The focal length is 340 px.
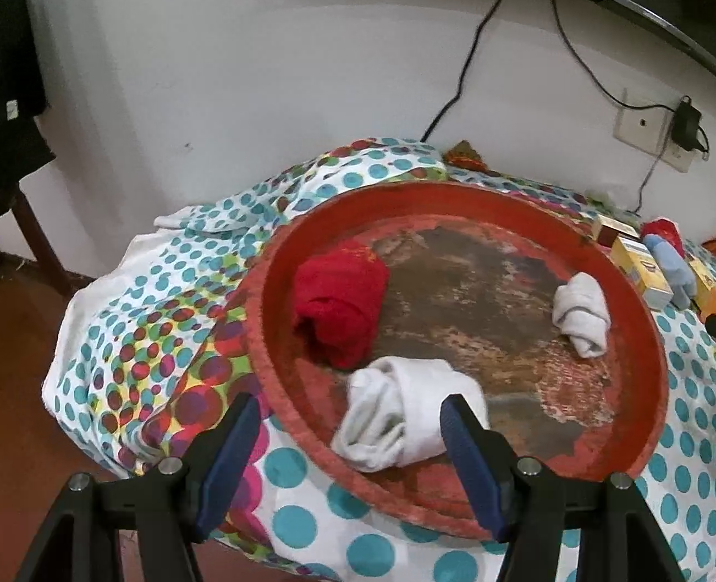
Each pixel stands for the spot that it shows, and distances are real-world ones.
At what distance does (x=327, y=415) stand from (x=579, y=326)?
19.3 centimetres

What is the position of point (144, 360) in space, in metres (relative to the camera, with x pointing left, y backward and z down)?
(0.242, -0.322, 0.077)

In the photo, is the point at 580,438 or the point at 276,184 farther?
the point at 276,184

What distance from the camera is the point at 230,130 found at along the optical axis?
0.521m

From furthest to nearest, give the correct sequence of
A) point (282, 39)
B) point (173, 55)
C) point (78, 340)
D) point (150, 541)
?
point (173, 55) > point (282, 39) > point (78, 340) > point (150, 541)

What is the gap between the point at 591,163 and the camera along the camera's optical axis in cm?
39.9

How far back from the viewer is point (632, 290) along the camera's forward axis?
8.92 inches

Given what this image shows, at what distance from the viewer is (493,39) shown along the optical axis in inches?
13.04

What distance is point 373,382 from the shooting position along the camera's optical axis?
0.483ft

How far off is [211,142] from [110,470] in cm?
58.5

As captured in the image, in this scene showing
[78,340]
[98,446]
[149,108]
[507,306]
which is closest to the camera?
[507,306]

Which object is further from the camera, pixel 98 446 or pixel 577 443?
pixel 98 446

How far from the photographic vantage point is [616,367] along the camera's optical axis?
0.693 ft

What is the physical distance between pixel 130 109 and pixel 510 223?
0.730 metres

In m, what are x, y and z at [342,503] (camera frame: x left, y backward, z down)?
(0.007, -0.151, 0.111)

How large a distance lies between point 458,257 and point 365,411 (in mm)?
201

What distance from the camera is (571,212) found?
0.391 meters

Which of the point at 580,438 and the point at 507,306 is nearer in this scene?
the point at 580,438

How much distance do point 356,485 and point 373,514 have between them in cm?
4.0

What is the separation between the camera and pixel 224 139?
536 millimetres

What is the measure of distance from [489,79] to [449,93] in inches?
2.44

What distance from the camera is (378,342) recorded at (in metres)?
0.230

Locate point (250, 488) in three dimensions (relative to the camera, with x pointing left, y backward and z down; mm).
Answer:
(58, -154, 107)
